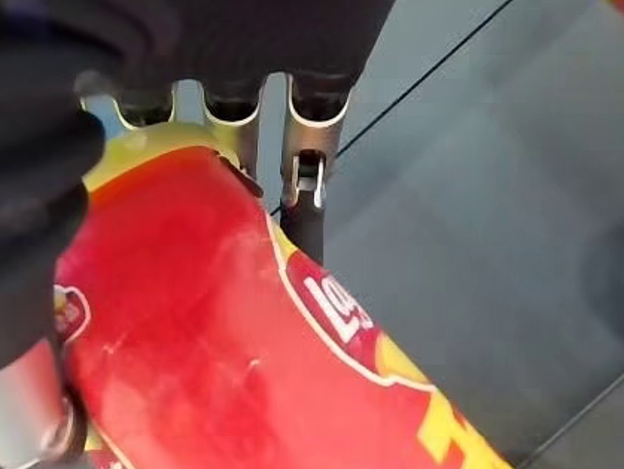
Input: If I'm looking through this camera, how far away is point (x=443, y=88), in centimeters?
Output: 30.5
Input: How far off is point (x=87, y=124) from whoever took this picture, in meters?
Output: 0.060
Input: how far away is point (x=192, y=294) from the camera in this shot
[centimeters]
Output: 8.5
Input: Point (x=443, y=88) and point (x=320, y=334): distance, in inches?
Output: 10.1
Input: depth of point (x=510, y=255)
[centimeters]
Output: 29.7
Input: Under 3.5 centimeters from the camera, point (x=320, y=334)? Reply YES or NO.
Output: NO.
